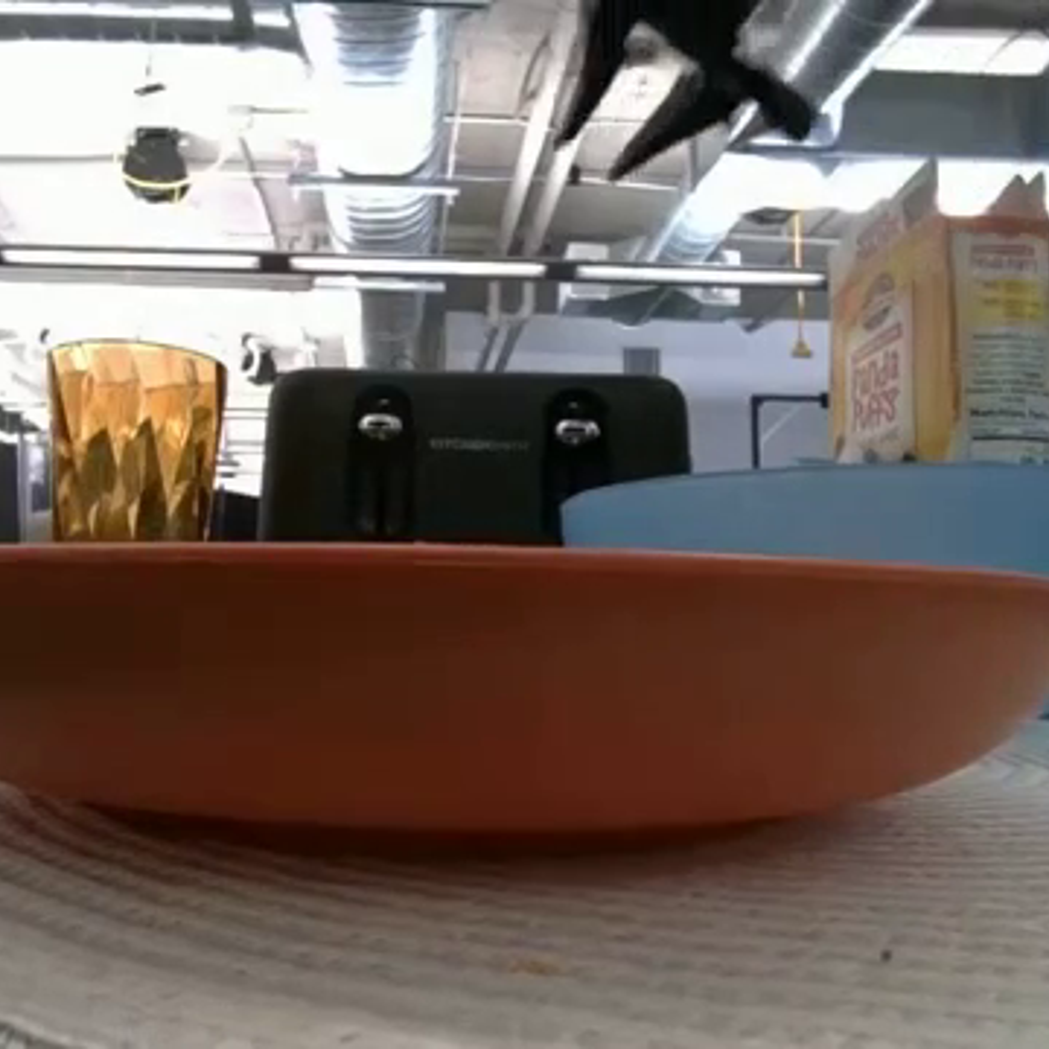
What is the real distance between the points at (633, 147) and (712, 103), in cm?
5.3
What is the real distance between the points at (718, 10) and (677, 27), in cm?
2.7
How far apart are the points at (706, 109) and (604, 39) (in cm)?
7.0
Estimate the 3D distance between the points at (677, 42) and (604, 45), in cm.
5.0
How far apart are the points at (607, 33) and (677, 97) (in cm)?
7.5
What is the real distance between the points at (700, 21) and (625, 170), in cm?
9.3
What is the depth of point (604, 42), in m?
0.507
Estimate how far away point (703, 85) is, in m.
0.542
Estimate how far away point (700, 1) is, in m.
0.494
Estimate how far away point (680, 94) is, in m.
0.556
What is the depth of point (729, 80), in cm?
54.1
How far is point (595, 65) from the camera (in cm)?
52.0
